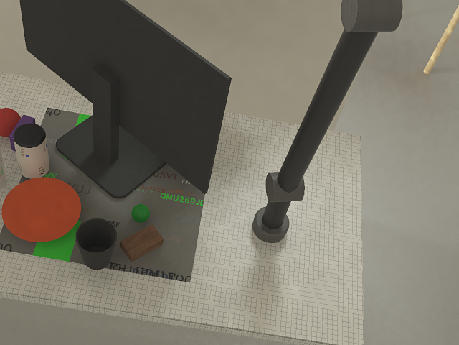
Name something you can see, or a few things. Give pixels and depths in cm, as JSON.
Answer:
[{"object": "cup", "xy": [96, 241], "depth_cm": 139.9}, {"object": "ball", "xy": [140, 213], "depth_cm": 143.3}]

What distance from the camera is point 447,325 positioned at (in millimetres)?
2256

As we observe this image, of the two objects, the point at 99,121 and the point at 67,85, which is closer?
the point at 99,121

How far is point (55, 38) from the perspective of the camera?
1.409 metres

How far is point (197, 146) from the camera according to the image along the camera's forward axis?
4.212ft

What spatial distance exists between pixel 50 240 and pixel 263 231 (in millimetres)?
450

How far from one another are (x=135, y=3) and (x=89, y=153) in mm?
481

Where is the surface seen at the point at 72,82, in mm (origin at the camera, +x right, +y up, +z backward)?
(-344, 198, -1473)

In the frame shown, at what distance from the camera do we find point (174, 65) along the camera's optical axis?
46.37 inches

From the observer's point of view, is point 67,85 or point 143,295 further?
point 67,85

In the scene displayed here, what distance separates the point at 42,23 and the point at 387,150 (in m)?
1.640

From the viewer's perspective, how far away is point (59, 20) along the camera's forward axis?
1.355 metres

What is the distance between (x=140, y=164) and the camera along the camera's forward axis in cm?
153.9

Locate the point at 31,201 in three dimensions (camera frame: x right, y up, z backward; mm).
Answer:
(-428, -63, -1449)

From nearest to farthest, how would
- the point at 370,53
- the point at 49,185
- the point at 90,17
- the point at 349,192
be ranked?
the point at 90,17 < the point at 49,185 < the point at 349,192 < the point at 370,53

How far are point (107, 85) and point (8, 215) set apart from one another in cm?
35.5

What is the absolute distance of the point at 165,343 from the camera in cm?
207.8

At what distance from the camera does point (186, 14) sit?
1797 millimetres
